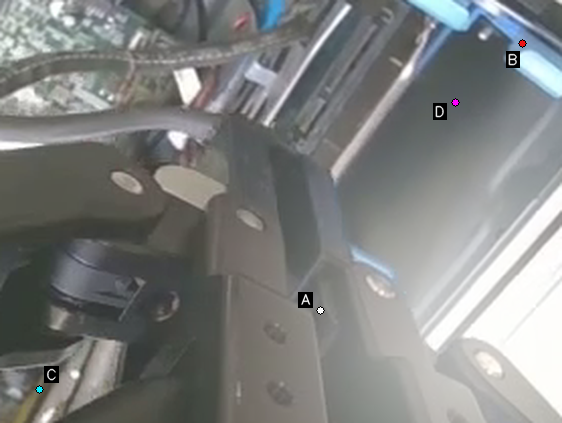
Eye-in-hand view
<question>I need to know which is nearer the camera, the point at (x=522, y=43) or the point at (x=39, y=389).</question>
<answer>point at (x=522, y=43)</answer>
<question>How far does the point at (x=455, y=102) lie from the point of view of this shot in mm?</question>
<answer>298</answer>
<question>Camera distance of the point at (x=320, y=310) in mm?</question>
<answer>125</answer>
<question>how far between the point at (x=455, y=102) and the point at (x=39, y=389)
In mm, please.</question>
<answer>255</answer>
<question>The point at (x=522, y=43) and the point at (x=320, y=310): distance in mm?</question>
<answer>104</answer>
